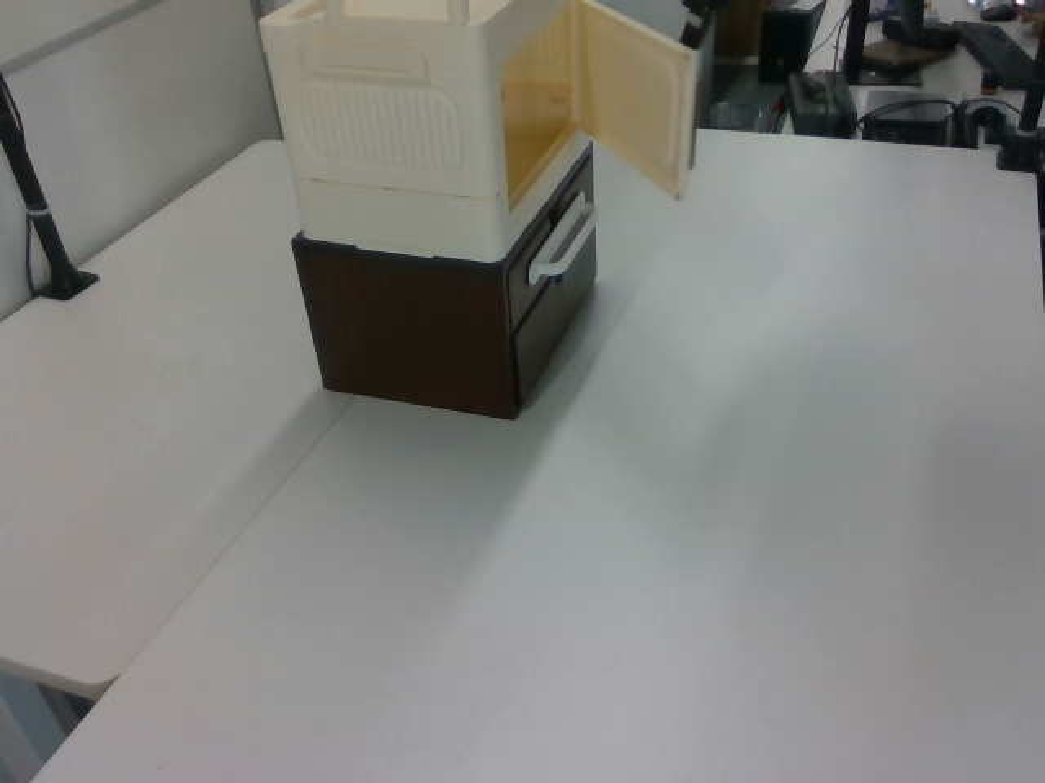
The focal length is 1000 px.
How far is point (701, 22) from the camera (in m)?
1.066
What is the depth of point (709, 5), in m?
1.046
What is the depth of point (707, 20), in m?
1.067
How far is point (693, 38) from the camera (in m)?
1.075
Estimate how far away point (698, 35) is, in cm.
107.5
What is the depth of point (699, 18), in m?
1.059
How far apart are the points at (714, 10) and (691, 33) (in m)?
0.033
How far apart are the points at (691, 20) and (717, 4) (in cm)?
3.1
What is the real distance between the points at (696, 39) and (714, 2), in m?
0.043
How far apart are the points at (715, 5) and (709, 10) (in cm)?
1.5
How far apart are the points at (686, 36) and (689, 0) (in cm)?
4.4
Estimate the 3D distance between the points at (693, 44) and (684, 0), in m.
0.056
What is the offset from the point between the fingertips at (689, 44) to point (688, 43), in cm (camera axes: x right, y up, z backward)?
-0.3, -0.1, 0.7
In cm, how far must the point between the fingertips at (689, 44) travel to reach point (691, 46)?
0.9
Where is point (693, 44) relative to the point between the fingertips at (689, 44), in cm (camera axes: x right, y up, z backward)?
0.2, -0.3, 1.0
